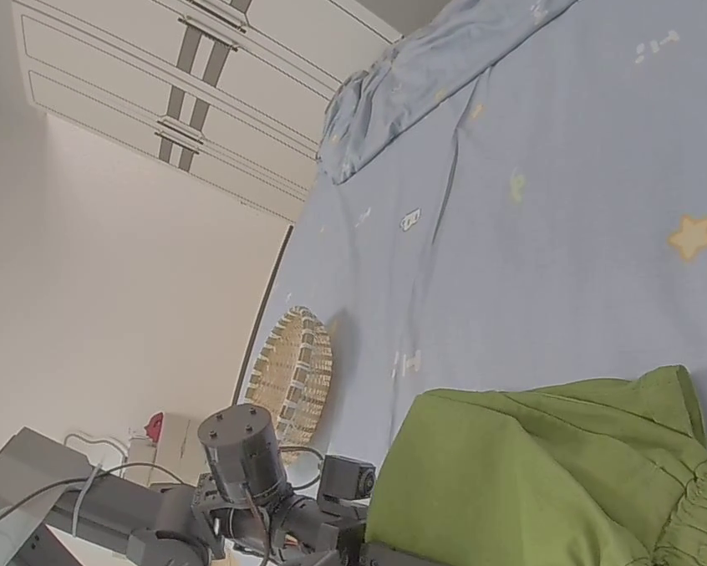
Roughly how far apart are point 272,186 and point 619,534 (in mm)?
2474

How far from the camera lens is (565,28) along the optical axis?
0.513m

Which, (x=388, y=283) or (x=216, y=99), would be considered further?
(x=216, y=99)

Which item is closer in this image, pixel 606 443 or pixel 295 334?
pixel 606 443

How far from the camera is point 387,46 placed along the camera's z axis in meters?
1.391

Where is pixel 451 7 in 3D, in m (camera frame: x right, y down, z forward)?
(0.192, -0.695, 1.009)

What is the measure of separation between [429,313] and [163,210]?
315.1 cm

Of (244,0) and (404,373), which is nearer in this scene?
(404,373)

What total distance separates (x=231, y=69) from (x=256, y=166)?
0.643 m

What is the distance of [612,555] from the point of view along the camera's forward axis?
0.150m

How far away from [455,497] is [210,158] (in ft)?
7.861

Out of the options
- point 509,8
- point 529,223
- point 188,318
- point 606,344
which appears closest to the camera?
point 606,344

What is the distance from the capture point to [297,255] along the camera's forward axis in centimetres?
130.9

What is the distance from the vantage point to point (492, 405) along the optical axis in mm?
263

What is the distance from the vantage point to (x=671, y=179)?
25.9 cm

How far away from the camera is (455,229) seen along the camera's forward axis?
1.701ft

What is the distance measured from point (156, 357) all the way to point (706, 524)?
11.609 feet

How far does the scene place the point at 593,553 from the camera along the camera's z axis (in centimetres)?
16.1

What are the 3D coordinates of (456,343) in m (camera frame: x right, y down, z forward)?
(0.100, 0.059, 0.420)

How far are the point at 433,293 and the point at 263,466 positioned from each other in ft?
0.893

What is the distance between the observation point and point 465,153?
0.591m

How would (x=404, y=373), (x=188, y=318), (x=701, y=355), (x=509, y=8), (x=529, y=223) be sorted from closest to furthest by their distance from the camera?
(x=701, y=355) → (x=529, y=223) → (x=404, y=373) → (x=509, y=8) → (x=188, y=318)

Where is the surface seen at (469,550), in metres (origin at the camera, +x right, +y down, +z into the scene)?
(0.062, 0.167, 0.235)
